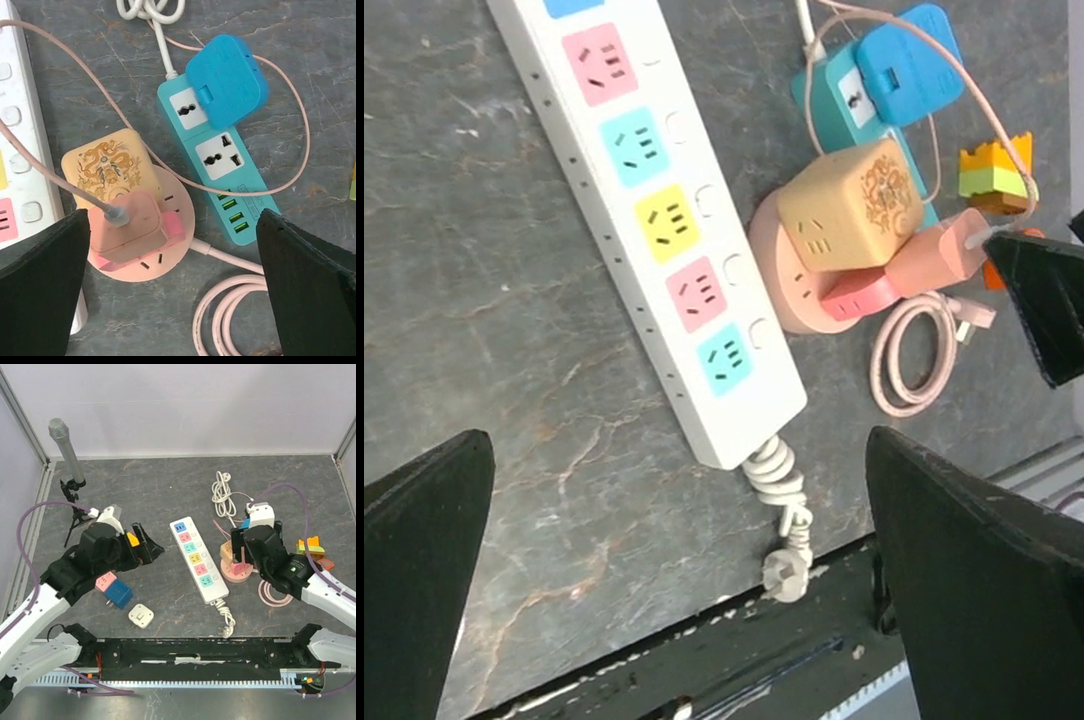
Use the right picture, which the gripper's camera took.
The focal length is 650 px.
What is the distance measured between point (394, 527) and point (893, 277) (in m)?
0.321

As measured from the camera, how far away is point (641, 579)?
14.84 inches

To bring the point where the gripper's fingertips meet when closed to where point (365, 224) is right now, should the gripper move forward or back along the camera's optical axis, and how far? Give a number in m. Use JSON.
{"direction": "forward", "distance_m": 0.125}

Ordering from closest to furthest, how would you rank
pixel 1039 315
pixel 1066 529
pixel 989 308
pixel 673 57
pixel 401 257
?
pixel 1066 529
pixel 401 257
pixel 1039 315
pixel 673 57
pixel 989 308

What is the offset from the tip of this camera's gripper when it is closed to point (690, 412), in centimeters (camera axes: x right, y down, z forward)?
(-0.9, 1.1, 21.9)

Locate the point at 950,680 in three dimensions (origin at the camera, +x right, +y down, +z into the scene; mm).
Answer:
(36, 51, 105)

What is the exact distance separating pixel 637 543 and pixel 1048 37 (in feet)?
2.099

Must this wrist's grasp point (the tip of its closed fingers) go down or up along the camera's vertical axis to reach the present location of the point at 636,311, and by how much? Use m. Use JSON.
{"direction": "up", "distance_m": 0.045}

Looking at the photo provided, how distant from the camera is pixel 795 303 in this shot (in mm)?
407

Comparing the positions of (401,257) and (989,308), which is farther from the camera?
(989,308)

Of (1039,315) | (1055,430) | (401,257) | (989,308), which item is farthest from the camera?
(1055,430)

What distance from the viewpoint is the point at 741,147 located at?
0.410 m

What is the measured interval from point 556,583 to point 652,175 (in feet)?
0.729

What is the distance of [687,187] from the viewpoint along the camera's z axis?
348 mm

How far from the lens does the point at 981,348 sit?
606mm

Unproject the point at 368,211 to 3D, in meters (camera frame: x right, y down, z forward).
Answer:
(-0.157, -0.065, 0.274)

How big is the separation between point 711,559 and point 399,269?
0.826 ft

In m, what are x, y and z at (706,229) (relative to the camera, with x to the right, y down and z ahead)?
(-0.010, -0.072, 0.357)

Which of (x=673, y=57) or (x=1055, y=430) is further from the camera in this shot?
(x=1055, y=430)

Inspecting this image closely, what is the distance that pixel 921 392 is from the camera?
0.531m

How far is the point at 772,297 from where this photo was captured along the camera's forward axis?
16.13 inches

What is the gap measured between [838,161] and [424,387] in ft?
0.831

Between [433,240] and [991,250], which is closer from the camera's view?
[433,240]

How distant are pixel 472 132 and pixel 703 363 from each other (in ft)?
0.543

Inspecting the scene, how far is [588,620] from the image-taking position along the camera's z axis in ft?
1.165

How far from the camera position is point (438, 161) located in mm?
292

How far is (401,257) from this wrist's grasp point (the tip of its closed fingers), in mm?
202
